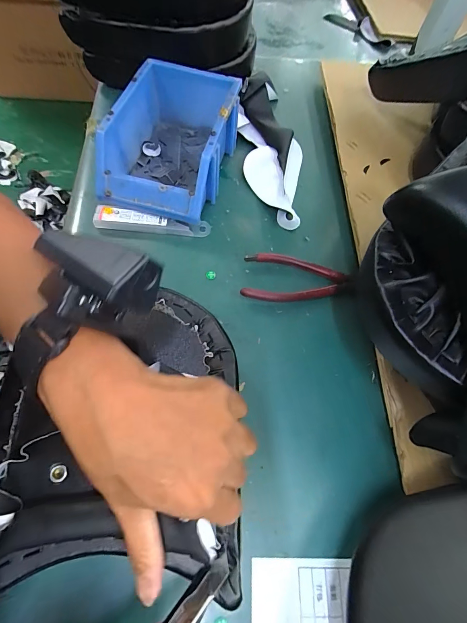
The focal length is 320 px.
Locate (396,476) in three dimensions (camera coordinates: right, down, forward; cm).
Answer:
(13.5, 13.7, 26.9)

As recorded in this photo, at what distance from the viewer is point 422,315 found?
0.21 metres

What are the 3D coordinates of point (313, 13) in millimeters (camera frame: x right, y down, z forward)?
(156, -580, 630)

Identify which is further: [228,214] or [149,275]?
[228,214]

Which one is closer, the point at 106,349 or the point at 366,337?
the point at 106,349

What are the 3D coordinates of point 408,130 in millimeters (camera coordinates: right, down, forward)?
(246, -255, 456)

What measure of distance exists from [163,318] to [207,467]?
0.13m

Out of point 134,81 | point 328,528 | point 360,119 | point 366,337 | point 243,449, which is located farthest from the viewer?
point 360,119

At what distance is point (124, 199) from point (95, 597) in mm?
350

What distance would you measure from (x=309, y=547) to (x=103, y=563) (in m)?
0.15

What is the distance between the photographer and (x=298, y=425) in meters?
0.29

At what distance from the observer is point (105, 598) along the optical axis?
230mm

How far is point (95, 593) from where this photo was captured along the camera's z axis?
23.1cm

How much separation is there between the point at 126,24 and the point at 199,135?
0.478 ft

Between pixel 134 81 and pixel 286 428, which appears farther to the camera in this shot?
pixel 134 81

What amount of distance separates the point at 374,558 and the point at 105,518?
0.590 ft

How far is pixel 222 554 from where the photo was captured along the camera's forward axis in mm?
206

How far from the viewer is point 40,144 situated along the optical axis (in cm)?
158.5

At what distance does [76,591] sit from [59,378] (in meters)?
0.18

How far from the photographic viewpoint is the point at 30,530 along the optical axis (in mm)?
199

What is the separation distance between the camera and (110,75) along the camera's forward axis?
18.03 inches

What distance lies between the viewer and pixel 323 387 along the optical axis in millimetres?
304

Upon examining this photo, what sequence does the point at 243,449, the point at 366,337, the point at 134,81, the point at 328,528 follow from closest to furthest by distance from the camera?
1. the point at 243,449
2. the point at 328,528
3. the point at 366,337
4. the point at 134,81
